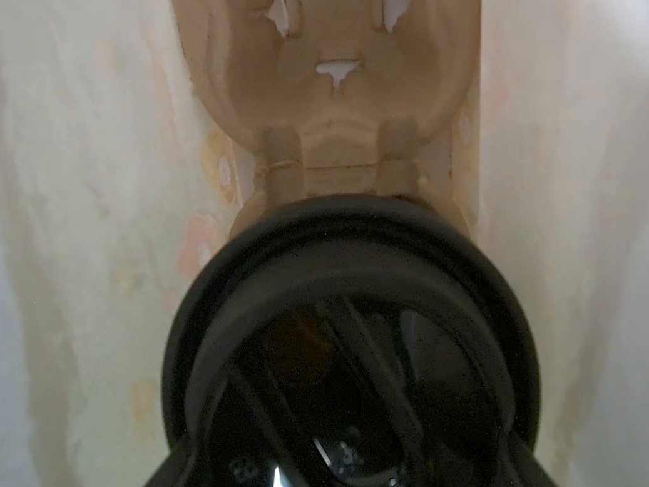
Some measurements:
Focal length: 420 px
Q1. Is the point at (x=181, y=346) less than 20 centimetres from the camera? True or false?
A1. True

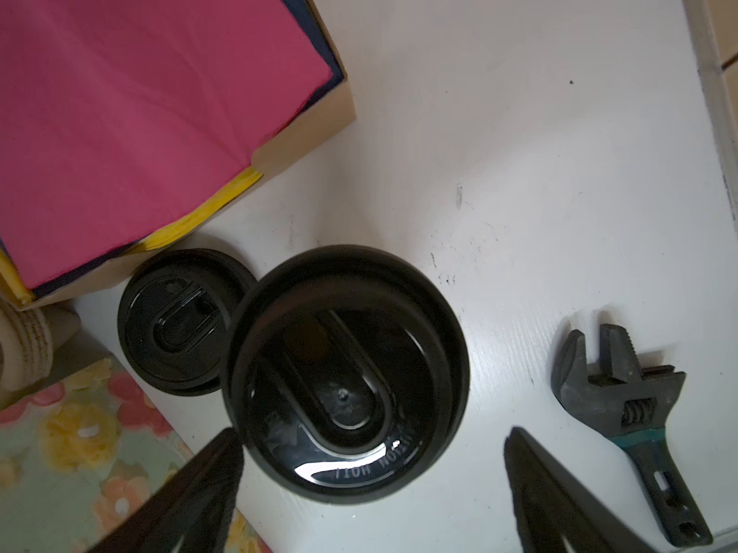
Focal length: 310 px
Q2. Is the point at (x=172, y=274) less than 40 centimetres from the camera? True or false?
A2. True

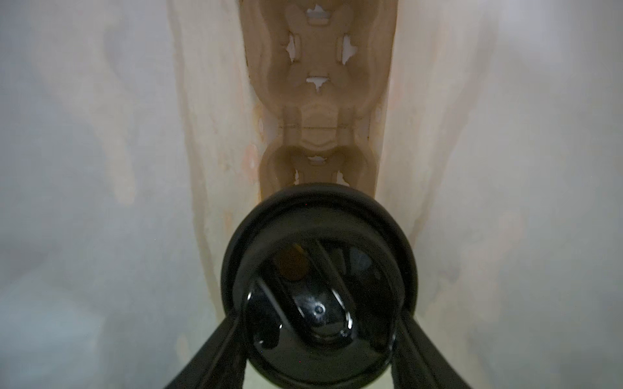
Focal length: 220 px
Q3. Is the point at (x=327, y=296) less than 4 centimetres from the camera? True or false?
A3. False

